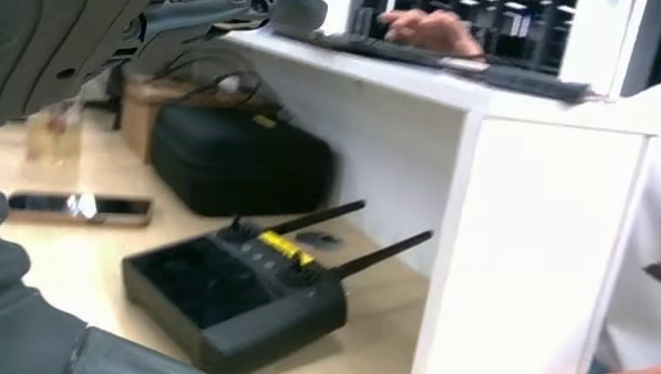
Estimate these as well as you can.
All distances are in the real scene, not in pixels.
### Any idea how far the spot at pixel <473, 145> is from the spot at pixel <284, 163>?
45 centimeters.

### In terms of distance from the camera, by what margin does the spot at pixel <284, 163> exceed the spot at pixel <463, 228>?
42 centimeters.

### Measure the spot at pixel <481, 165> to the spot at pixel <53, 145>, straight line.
72 centimeters.

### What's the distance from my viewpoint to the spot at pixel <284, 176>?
76 centimeters.

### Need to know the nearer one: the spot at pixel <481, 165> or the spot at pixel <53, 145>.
The spot at pixel <481, 165>.

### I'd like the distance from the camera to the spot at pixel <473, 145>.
33 centimeters.

